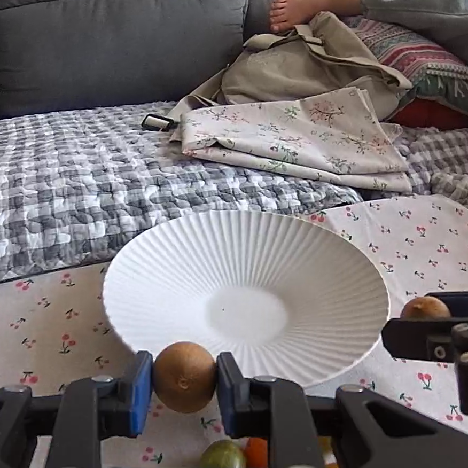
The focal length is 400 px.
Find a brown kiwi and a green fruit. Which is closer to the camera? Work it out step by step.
Brown kiwi: at (185, 375), depth ≈ 13.2 cm
Green fruit: at (221, 455), depth ≈ 19.3 cm
Compare the depths: 13.2 < 19.3
Closer to the camera: brown kiwi
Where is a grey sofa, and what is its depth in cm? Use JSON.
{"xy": [84, 42], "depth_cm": 72.6}
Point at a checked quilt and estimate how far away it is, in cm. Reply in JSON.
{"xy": [18, 186], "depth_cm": 39.9}
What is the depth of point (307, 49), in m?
0.658
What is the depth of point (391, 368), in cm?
26.0
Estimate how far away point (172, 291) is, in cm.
31.9
